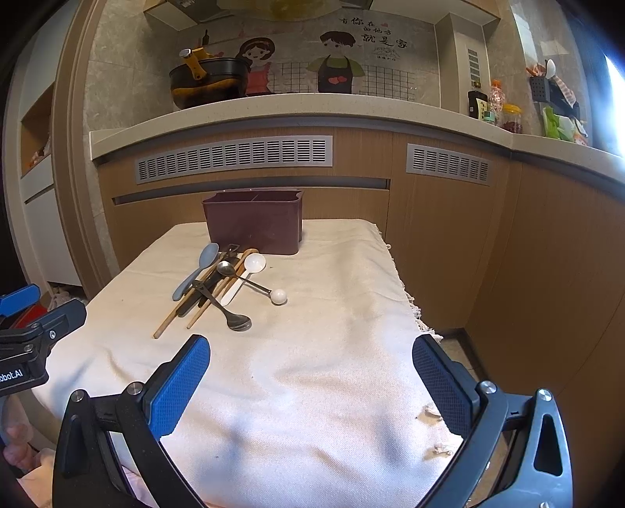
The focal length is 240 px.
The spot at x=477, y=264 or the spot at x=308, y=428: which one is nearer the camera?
The spot at x=308, y=428 is in front.
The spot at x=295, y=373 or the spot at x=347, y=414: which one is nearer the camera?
The spot at x=347, y=414 is in front.
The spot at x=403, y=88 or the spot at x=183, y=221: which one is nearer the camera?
The spot at x=183, y=221 is in front.
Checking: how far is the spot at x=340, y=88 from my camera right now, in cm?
Roughly 87.8 cm.
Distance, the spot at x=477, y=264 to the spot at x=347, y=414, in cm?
They're about 72.7 cm apart.
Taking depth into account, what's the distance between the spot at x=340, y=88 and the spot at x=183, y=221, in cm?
I get 88.6 cm.
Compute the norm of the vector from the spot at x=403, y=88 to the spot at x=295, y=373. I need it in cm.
About 122.1 cm, straight-line.
